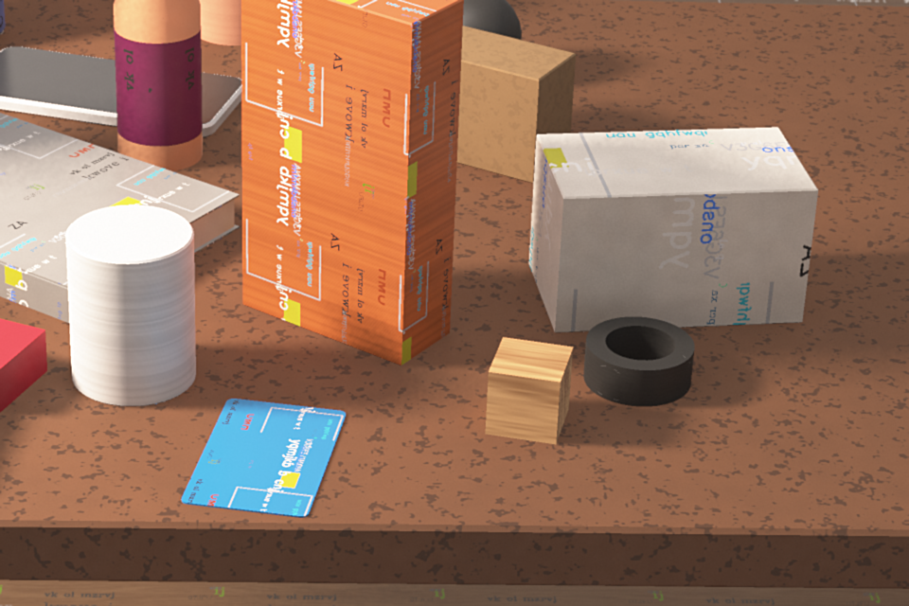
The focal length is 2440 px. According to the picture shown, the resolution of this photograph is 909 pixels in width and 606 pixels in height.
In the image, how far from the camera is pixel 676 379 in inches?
43.26

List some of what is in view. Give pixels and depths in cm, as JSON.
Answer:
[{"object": "card", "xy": [265, 458], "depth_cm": 104.8}]

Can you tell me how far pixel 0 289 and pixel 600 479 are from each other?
31.4 centimetres

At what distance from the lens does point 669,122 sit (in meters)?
1.373

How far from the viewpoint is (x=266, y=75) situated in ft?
3.614

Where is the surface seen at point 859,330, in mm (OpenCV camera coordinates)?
(194, 13, 1169)

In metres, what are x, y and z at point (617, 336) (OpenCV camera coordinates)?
(0.075, 0.015, 1.125)

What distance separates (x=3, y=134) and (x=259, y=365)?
0.248 metres

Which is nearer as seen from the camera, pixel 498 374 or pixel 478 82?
pixel 498 374

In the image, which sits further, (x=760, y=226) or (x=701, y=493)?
(x=760, y=226)

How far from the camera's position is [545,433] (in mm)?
1067

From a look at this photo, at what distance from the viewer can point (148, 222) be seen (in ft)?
3.546

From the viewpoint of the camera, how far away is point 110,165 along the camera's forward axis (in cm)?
125.4

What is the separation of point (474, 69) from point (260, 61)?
20.9cm

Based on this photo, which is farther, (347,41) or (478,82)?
(478,82)

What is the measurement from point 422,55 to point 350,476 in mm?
184

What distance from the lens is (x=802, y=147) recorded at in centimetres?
135.0

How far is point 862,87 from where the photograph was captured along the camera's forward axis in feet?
4.680
